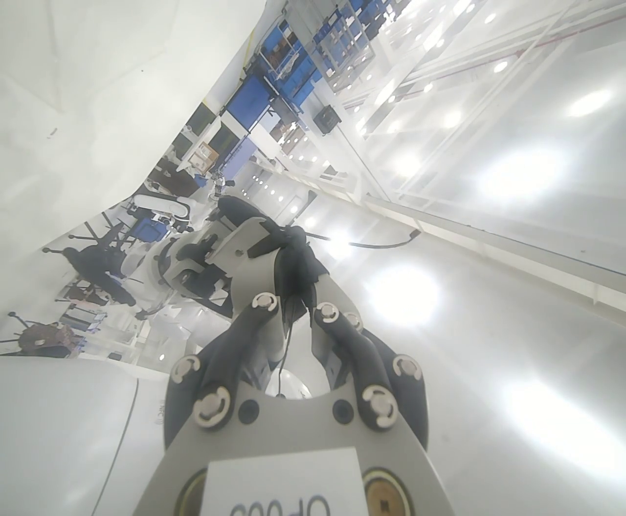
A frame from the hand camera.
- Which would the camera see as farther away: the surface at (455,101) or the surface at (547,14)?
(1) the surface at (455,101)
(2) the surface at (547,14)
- 1
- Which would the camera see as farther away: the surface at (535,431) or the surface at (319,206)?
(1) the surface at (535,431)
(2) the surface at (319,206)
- 2
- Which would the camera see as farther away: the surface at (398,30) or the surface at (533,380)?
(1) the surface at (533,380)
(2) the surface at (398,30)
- 2
